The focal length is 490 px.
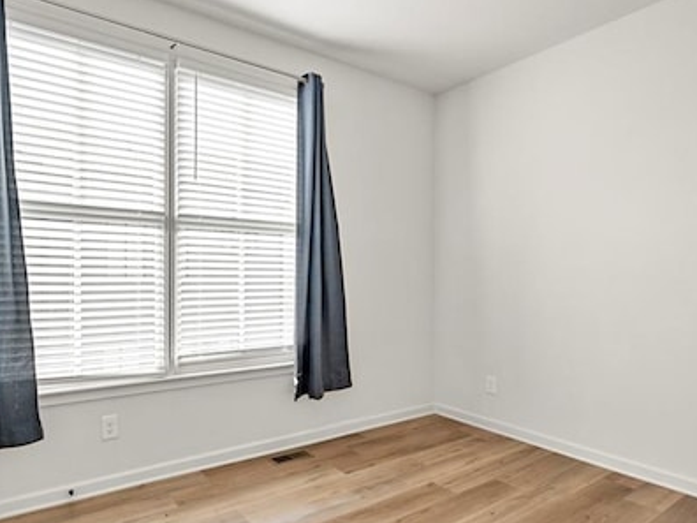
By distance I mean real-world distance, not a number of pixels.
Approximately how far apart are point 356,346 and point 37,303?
2111mm

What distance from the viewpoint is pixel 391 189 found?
3.90 metres

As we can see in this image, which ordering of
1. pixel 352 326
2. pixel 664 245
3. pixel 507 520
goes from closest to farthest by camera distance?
pixel 507 520 → pixel 664 245 → pixel 352 326

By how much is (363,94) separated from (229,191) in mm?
1378

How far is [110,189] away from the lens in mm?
2522

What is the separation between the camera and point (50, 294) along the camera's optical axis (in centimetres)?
233

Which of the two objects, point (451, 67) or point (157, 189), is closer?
point (157, 189)

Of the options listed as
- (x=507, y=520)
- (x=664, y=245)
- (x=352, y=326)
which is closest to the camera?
(x=507, y=520)

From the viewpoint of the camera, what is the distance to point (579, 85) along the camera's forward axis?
326 cm

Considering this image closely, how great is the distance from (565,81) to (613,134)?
1.67 ft

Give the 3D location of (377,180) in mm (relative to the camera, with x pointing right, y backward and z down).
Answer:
(210, -3806, -610)

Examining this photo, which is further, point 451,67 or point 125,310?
point 451,67

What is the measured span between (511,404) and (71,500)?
2832mm

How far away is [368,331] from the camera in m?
3.73

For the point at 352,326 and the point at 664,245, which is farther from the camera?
the point at 352,326

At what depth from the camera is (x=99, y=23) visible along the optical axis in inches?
99.1

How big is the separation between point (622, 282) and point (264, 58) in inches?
102

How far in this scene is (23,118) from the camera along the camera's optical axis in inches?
90.0

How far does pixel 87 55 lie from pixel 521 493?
3.22 m

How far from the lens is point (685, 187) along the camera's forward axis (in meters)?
2.76

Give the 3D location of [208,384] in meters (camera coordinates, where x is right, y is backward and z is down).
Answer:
(-0.84, -2.87, 0.74)

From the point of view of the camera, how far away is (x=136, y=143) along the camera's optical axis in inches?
103

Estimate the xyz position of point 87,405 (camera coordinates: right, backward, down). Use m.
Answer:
(-1.35, -2.43, 0.75)
